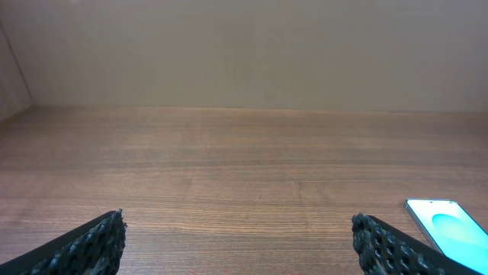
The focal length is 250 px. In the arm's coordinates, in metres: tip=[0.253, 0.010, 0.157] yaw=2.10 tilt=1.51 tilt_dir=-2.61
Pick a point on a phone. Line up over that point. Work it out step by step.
Phone: at (454, 233)
Going straight down, the gripper lands: below the image
Offset right in the image ≈ 0.258 m
Offset up in the image ≈ 0.135 m
Image right, in the arm's axes = (cos(yaw), sin(yaw)) = (cos(2.10), sin(2.10)) = (-0.505, 0.863)
Image up, in the arm's axes = (-sin(yaw), cos(yaw)) = (-0.863, -0.505)
Move = offset right × image right + offset up × image up = 0.258 × (-0.505, 0.863) + 0.135 × (-0.863, -0.505) = (-0.247, 0.154) m
New position = tip + move = (0.253, 0.010) + (-0.247, 0.154) = (0.006, 0.164) m
Distance to move = √((-0.247)² + 0.154²) = 0.291 m
Lined up before the move (within 0.02 m)? 0.291 ≥ 0.02, so no
